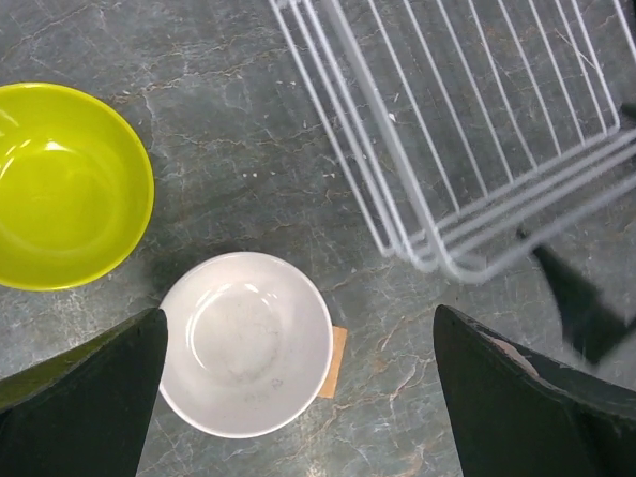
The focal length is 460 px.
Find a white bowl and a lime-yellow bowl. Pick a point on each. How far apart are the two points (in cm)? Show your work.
White bowl: pixel (251, 340), depth ≈ 32.2 cm
Lime-yellow bowl: pixel (40, 182), depth ≈ 28.4 cm
Offset in the image plane ≈ 16.3 cm
Depth offset = 32.2 - 28.4 = 3.8 cm
Total distance = √(offset in the image plane² + depth offset²) = √(16.3² + 3.8²) = 16.7 cm
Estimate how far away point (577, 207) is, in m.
0.429
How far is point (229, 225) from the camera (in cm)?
32.9
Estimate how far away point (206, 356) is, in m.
0.311
